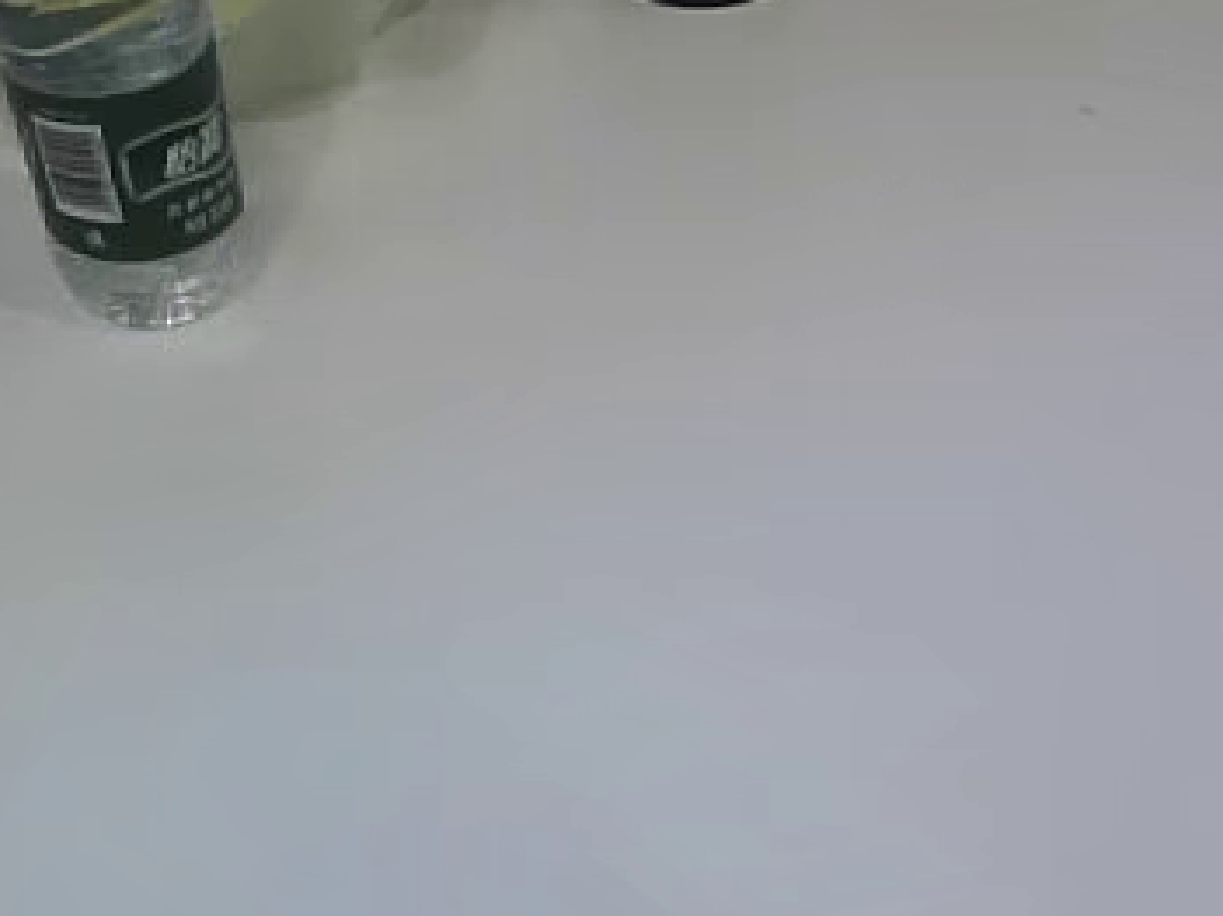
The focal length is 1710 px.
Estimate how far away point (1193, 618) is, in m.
0.45
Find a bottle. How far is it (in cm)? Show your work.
Position in the image: (102, 22)
Endpoints: (23, 139), (225, 101)
Size in pixels = √((225 - 23)² + (139 - 101)²) = 206 px
Real size ≈ 5.7 cm
Distance = focal length × real size / size in pixels = 1710 × 5.7 / 206 = 47.3 cm
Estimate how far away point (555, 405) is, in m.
0.50
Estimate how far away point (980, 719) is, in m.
0.43
